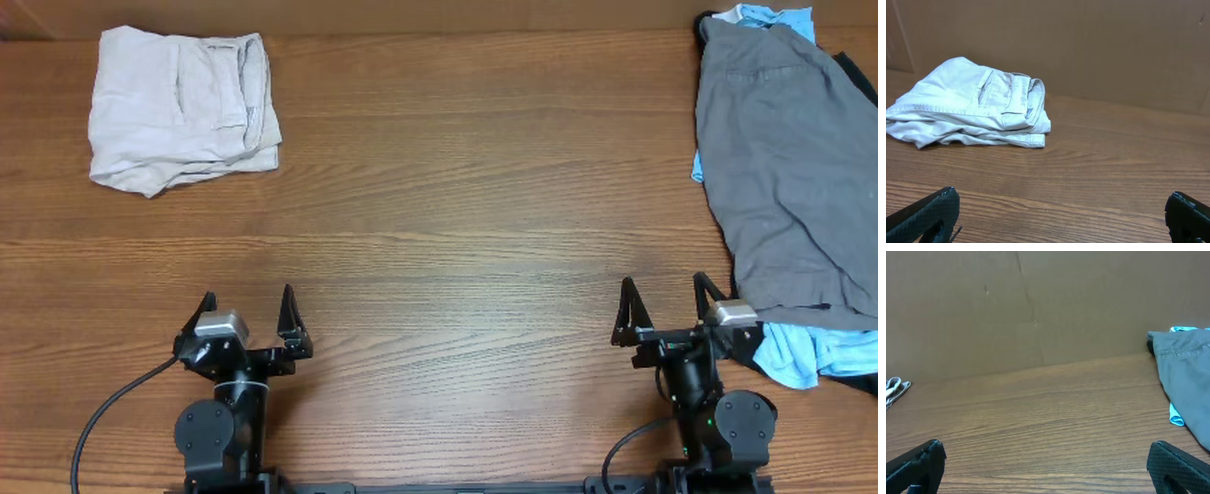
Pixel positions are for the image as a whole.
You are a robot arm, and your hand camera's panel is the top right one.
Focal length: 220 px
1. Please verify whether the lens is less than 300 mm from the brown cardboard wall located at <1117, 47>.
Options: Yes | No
No
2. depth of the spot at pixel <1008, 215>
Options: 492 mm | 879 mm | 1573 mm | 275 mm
275 mm
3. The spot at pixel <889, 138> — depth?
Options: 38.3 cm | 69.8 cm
38.3 cm
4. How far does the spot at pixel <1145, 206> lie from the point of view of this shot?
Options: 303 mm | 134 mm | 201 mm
303 mm
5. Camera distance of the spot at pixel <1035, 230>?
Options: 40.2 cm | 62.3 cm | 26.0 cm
26.0 cm
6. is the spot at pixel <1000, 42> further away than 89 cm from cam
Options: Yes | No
No
